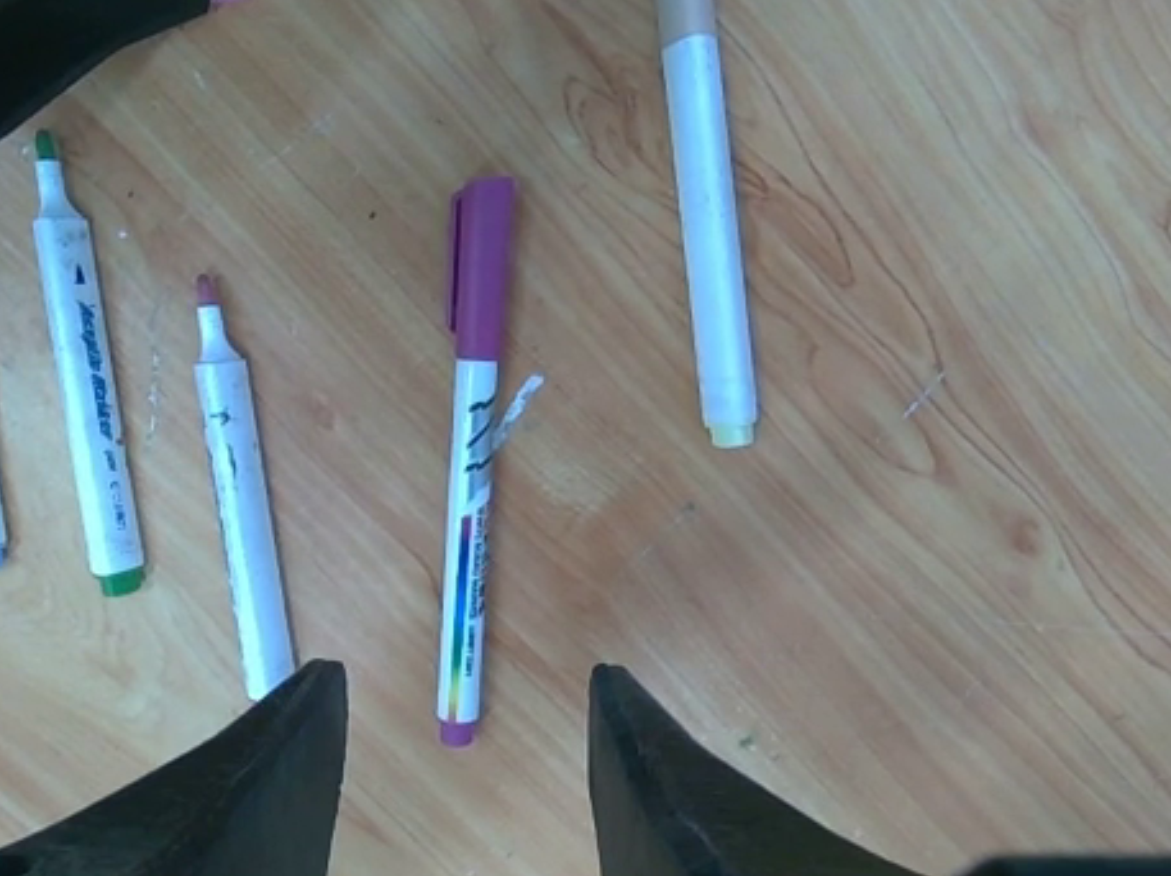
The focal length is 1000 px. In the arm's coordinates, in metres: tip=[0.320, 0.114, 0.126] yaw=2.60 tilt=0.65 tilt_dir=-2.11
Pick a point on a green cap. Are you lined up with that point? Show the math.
Green cap: at (119, 585)
Where the gripper would land if lowered vertically: (481, 551)
Error right in the image: about -0.091 m
Error up in the image: about -0.009 m
Image right, in the arm's axes = (cos(yaw), sin(yaw)) = (cos(2.60), sin(2.60)) = (-0.857, 0.516)
Image up, in the arm's axes = (-sin(yaw), cos(yaw)) = (-0.516, -0.857)
Move = error right * image right + error up * image up = -0.091 * (-0.857, 0.516) + (-0.009) * (-0.516, -0.857) = (0.083, -0.039) m
New position = tip + move = (0.320, 0.114) + (0.083, -0.039) = (0.403, 0.075) m
Distance to move = sqrt(0.083^2 + (-0.039)^2) = 0.092 m
Lined up (within 0.02 m)? 0.092 >= 0.02, so no
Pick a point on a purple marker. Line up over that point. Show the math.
Purple marker: at (483, 208)
Where the gripper would land if lowered vertically: (481, 551)
Error right in the image: about 0.001 m
Error up in the image: about 0.082 m
Image right, in the arm's axes = (cos(yaw), sin(yaw)) = (cos(2.60), sin(2.60)) = (-0.857, 0.516)
Image up, in the arm's axes = (-sin(yaw), cos(yaw)) = (-0.516, -0.857)
Move = error right * image right + error up * image up = 0.001 * (-0.857, 0.516) + 0.082 * (-0.516, -0.857) = (-0.043, -0.070) m
New position = tip + move = (0.320, 0.114) + (-0.043, -0.070) = (0.277, 0.044) m
Distance to move = sqrt((-0.043)^2 + (-0.070)^2) = 0.082 m
Lined up to begin with (within 0.02 m)? 0.082 >= 0.02, so no
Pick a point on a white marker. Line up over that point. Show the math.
White marker: at (67, 265)
Where the gripper would land if lowered vertically: (481, 551)
Error right in the image: about -0.098 m
Error up in the image: about 0.070 m
Image right, in the arm's axes = (cos(yaw), sin(yaw)) = (cos(2.60), sin(2.60)) = (-0.857, 0.516)
Image up, in the arm's axes = (-sin(yaw), cos(yaw)) = (-0.516, -0.857)
Move = error right * image right + error up * image up = -0.098 * (-0.857, 0.516) + 0.070 * (-0.516, -0.857) = (0.048, -0.111) m
New position = tip + move = (0.320, 0.114) + (0.048, -0.111) = (0.368, 0.003) m
Distance to move = sqrt(0.048^2 + (-0.111)^2) = 0.121 m
Lined up to begin with (within 0.02 m)? 0.121 >= 0.02, so no
